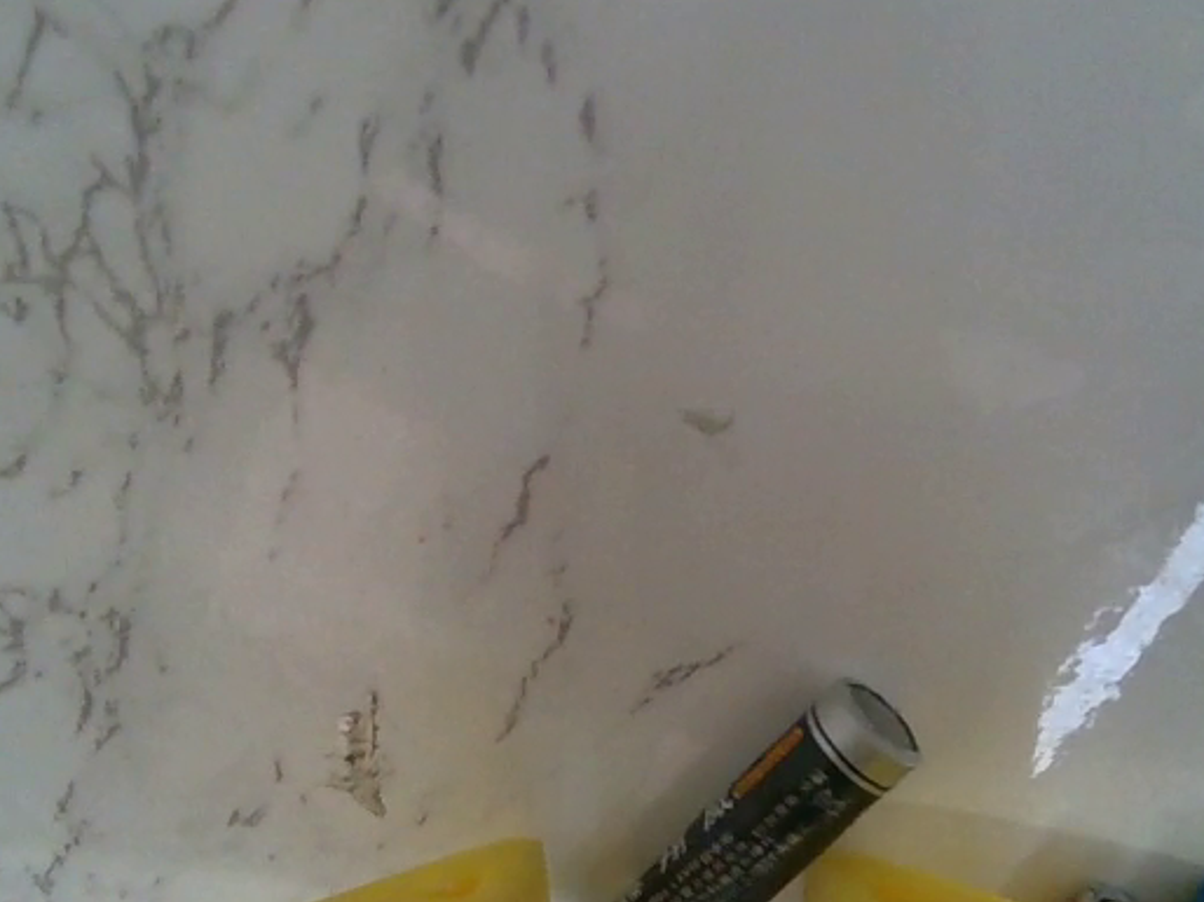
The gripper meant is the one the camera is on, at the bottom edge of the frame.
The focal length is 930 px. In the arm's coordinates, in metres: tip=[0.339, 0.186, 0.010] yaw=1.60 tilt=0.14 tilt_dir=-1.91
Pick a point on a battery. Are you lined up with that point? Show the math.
Battery: pixel (851, 748)
Where the gripper would land: (677, 890)
Gap right in the image ≈ 0.016 m
Gap up in the image ≈ 0.023 m
Image right, in the arm's axes = (cos(yaw), sin(yaw)) = (cos(1.60), sin(1.60)) = (-0.029, 1.000)
Image up, in the arm's axes = (-sin(yaw), cos(yaw)) = (-1.000, -0.029)
Move = gap right × image right + gap up × image up = 0.016 × (-0.029, 1.000) + 0.023 × (-1.000, -0.029) = (-0.023, 0.015) m
New position = tip + move = (0.339, 0.186) + (-0.023, 0.015) = (0.316, 0.201) m
Length of the move = √((-0.023)² + 0.015²) = 0.027 m
Lined up (within 0.02 m)? 0.027 ≥ 0.02, so no
